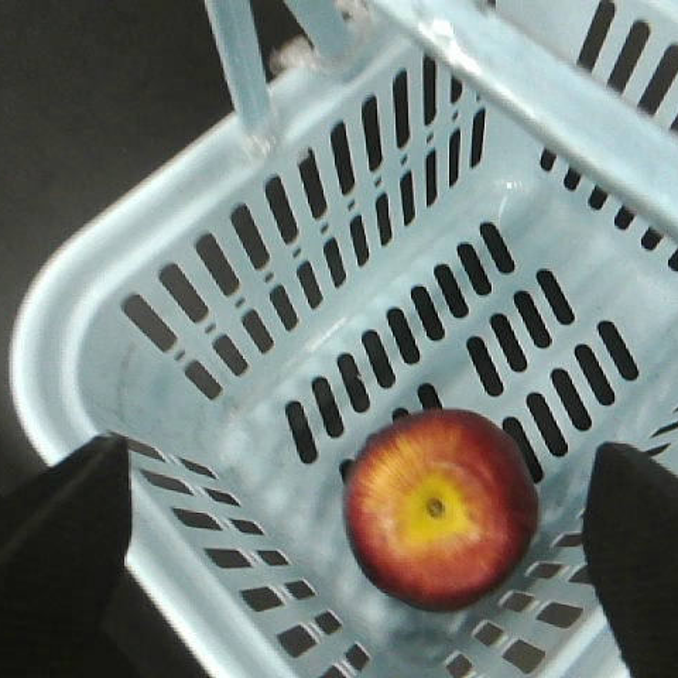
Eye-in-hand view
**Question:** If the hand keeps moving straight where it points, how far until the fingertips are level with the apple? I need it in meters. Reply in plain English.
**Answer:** The along-axis distance from the fingertips to the apple works out to 0.131m.

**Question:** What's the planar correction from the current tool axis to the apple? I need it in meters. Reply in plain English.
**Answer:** The horizontal and vertical correction to target the apple is 0.028m right and 0.093m down.

